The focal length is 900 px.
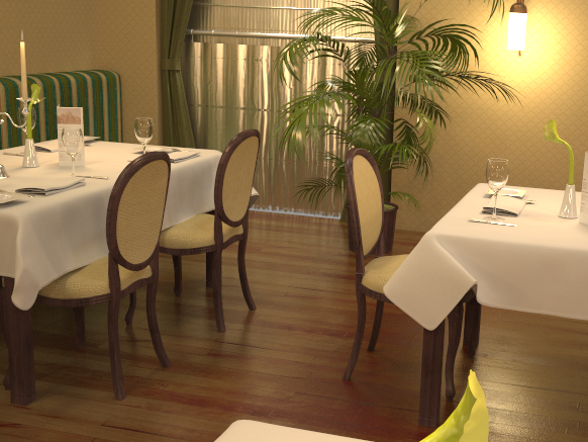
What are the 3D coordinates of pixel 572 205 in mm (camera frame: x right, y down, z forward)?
(1081, -59, 3406)

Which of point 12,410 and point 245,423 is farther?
point 12,410

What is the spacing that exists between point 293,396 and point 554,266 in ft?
3.96

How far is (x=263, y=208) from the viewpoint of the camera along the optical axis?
702cm

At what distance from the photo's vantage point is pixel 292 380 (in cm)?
375

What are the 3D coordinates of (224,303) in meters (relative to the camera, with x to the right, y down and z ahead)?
(-0.36, 0.43, 4.74)

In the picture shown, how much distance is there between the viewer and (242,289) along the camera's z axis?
4609 millimetres

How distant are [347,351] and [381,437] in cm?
87

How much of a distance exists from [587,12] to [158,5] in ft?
10.3

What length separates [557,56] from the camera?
583 centimetres

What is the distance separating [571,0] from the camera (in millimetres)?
5735

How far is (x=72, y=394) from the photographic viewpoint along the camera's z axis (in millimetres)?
3608

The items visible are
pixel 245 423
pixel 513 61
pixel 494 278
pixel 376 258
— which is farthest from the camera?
pixel 513 61

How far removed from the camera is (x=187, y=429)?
3314 millimetres

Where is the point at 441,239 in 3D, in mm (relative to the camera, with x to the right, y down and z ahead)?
(517, 64, 3119)

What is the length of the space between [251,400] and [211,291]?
4.73 feet

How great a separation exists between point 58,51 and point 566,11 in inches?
140

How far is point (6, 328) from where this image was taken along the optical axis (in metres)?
3.59

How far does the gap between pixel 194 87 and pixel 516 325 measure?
11.7 feet

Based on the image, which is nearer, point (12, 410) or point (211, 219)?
point (12, 410)

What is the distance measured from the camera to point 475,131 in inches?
242

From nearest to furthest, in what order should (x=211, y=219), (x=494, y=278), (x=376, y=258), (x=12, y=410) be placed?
(x=494, y=278)
(x=12, y=410)
(x=376, y=258)
(x=211, y=219)

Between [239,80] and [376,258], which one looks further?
[239,80]
